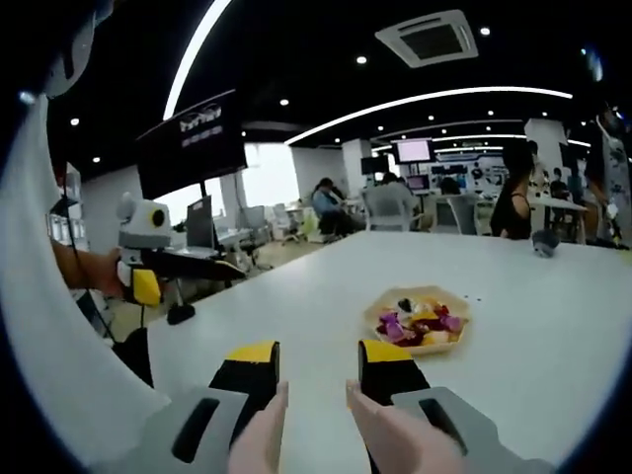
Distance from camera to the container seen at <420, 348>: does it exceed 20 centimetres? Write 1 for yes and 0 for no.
1
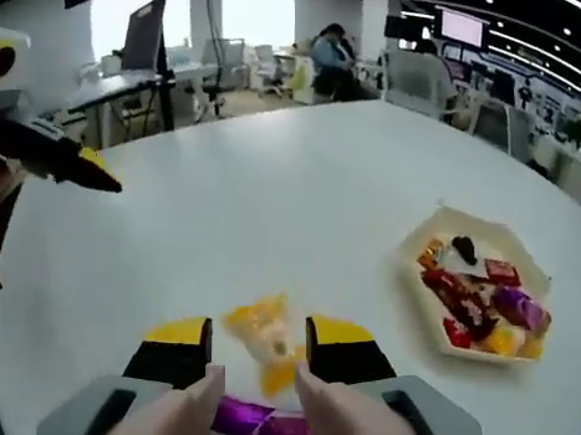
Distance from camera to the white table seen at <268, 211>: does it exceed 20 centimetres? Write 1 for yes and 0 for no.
1
